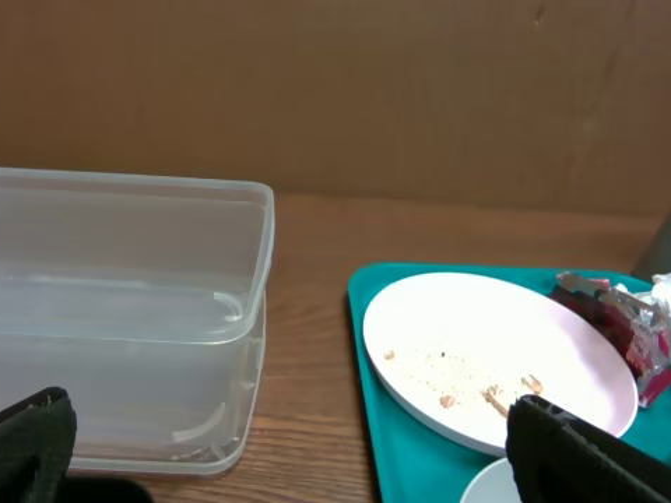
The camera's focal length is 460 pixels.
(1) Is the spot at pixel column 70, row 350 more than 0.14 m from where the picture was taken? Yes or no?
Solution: Yes
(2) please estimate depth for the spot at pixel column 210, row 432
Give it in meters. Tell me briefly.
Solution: Roughly 0.270 m from the viewpoint.
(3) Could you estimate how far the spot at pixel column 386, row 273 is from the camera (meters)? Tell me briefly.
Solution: Around 0.433 m.
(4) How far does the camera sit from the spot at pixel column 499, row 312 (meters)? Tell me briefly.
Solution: About 0.400 m.
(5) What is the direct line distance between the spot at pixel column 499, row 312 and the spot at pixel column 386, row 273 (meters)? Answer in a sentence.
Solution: My estimate is 0.103 m.
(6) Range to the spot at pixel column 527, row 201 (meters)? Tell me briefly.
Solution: Roughly 0.633 m.
